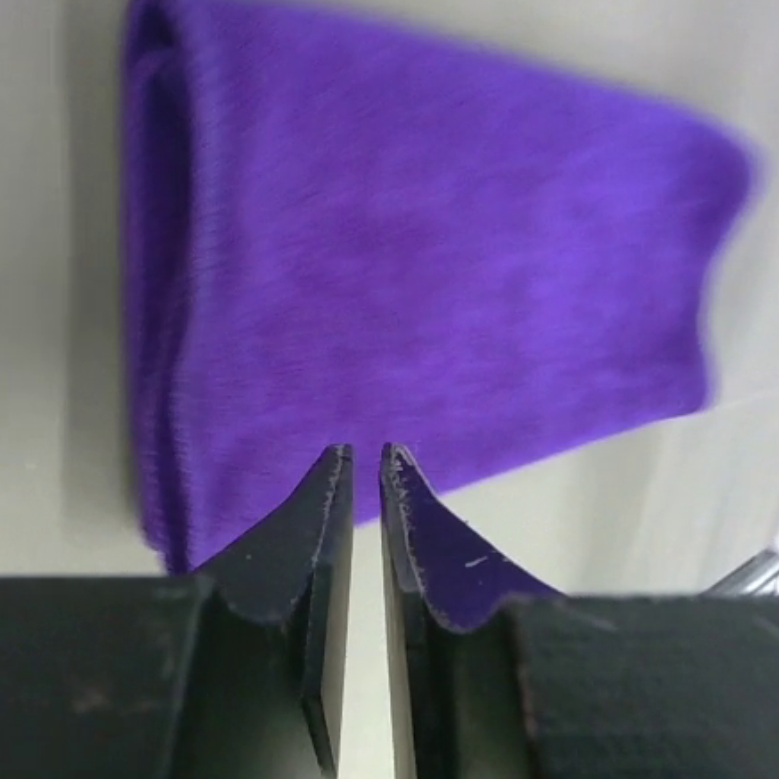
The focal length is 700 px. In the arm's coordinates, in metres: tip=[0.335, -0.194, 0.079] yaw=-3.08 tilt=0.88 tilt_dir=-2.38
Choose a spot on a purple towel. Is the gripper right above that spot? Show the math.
Purple towel: pixel (428, 245)
Going straight down, the gripper lands at: (253, 404)
Offset right in the image ≈ 0.061 m
Offset up in the image ≈ 0.033 m
Image right, in the arm's axes = (cos(yaw), sin(yaw)) = (cos(-3.08), sin(-3.08)) = (-0.998, -0.062)
Image up, in the arm's axes = (-sin(yaw), cos(yaw)) = (0.062, -0.998)
Move = offset right × image right + offset up × image up = 0.061 × (-0.998, -0.062) + 0.033 × (0.062, -0.998) = (-0.059, -0.037) m
Target = tip + move = (0.335, -0.194) + (-0.059, -0.037) = (0.276, -0.231) m
Length of the move = √((-0.059)² + (-0.037)²) = 0.070 m
Lined up (within 0.02 m)? 0.070 ≥ 0.02, so no
